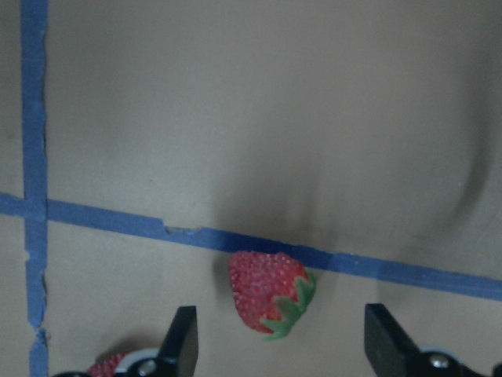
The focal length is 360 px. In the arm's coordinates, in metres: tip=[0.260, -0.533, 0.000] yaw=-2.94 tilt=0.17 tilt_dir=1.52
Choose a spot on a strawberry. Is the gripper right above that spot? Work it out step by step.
Strawberry: at (272, 287)
Going straight down, the gripper lands at: (279, 315)
Gap right in the image: about -0.003 m
Gap up in the image: about 0.030 m
Image right, in the arm's axes = (cos(yaw), sin(yaw)) = (cos(-2.94), sin(-2.94)) = (-0.980, -0.200)
Image up, in the arm's axes = (-sin(yaw), cos(yaw)) = (0.200, -0.980)
Move = gap right * image right + gap up * image up = -0.003 * (-0.980, -0.200) + 0.030 * (0.200, -0.980) = (0.009, -0.029) m
Target = tip + move = (0.260, -0.533) + (0.009, -0.029) = (0.269, -0.562) m
Distance to move = sqrt(0.009^2 + (-0.029)^2) = 0.030 m
Lined up (within 0.02 m)? 0.030 >= 0.02, so no
